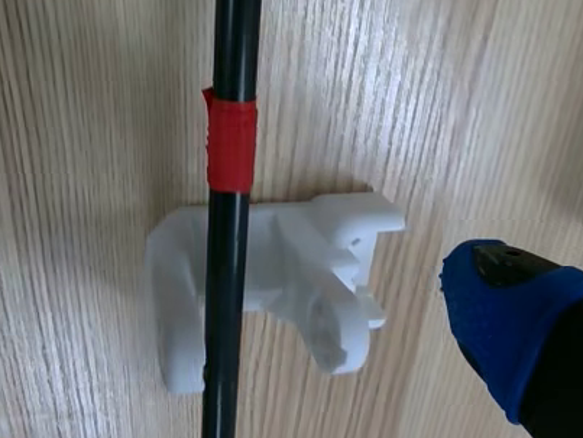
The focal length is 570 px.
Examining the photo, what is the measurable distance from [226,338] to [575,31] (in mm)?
161

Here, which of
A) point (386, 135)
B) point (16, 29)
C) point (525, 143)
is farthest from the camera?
point (525, 143)

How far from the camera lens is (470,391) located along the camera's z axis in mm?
281

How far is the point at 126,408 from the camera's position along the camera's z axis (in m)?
0.22

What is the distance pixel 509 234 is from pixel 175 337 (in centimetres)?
15.7

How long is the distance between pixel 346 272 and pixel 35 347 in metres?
0.11

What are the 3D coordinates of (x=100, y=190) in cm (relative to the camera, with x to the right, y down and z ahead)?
(-6.0, -0.9, 17.6)

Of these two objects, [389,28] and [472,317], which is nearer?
[472,317]

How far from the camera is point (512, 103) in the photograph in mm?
210

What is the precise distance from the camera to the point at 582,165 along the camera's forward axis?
0.23m

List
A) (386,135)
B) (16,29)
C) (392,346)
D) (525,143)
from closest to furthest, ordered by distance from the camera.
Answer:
(16,29) → (386,135) → (525,143) → (392,346)

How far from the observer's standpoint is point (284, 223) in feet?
0.61

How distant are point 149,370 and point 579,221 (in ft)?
0.63

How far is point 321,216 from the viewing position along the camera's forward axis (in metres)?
0.19

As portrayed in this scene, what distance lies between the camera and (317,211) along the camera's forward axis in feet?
0.62

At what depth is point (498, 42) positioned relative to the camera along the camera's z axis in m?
0.20

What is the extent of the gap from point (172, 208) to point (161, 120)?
0.098 feet

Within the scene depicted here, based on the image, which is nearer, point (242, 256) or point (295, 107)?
point (242, 256)

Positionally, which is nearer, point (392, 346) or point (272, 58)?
point (272, 58)

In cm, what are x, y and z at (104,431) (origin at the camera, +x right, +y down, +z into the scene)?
(-7.5, 8.5, 22.0)

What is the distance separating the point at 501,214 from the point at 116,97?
0.512ft

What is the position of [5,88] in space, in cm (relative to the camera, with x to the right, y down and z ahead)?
(-7.9, -3.6, 15.4)

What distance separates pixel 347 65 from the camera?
18.3cm
